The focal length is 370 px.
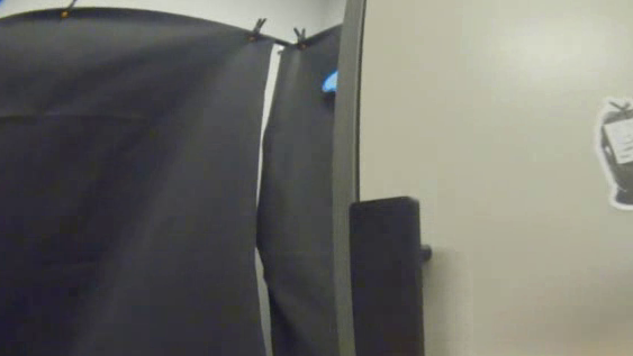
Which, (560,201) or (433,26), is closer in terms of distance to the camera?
(560,201)

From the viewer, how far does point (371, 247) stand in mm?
140

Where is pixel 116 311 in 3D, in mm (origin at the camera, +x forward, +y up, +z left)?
(424, -180, 300)

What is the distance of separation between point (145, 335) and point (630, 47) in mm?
611

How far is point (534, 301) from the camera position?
0.370 ft

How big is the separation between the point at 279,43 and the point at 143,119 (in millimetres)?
408

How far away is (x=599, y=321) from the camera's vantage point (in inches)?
3.60

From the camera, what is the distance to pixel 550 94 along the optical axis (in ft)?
0.430

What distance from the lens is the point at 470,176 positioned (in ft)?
0.486

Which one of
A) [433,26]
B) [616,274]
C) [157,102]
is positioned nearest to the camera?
[616,274]

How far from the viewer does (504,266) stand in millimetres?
126

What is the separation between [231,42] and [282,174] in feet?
1.222

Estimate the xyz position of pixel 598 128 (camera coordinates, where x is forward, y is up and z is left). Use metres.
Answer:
(0.113, 0.031, -0.109)

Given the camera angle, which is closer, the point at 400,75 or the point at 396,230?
the point at 396,230

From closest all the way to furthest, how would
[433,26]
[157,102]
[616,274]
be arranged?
[616,274]
[433,26]
[157,102]

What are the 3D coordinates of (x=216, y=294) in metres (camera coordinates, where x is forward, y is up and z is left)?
(0.589, -0.217, 0.186)

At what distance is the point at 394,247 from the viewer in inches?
5.22

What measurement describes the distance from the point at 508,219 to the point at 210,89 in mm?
653

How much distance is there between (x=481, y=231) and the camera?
0.138 metres

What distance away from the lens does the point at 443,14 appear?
18.7 centimetres

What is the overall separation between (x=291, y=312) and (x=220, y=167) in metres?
0.425

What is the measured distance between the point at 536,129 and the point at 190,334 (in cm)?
58.0

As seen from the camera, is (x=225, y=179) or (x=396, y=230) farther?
(x=225, y=179)
